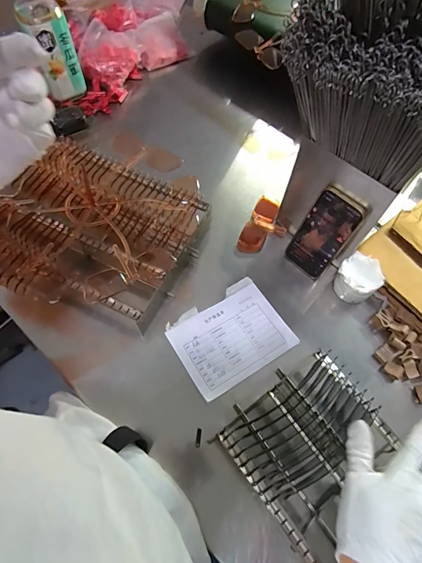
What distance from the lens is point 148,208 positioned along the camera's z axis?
0.549 m

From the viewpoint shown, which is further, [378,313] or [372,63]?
[378,313]

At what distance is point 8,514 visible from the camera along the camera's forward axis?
20.0 cm

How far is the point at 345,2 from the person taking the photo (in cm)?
38.4

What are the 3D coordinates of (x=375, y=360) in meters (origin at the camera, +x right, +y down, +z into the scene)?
(0.268, 0.128, 0.564)

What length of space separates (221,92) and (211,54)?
10.4 cm

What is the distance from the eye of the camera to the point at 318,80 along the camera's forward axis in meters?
0.397

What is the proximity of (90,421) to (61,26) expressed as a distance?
0.708 meters

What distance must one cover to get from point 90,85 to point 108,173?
369mm

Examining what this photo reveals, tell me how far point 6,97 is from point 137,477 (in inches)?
14.54

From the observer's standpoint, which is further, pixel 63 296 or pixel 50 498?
pixel 63 296

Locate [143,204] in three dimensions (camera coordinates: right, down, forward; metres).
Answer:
(-0.107, -0.122, 0.546)

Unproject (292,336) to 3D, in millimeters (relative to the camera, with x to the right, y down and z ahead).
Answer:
(131, 88, 556)

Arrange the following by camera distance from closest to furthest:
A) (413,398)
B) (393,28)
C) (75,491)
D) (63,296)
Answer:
(75,491) → (393,28) → (413,398) → (63,296)

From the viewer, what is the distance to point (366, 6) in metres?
0.370

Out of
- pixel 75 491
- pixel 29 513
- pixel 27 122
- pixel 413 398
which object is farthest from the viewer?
pixel 413 398

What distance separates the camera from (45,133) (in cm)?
30.3

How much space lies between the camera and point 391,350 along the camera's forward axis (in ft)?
1.836

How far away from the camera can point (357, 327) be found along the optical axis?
1.983 ft

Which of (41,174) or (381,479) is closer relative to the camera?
(381,479)

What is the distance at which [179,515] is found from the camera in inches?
16.15

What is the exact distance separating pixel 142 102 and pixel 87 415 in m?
0.760

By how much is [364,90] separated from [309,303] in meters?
0.370
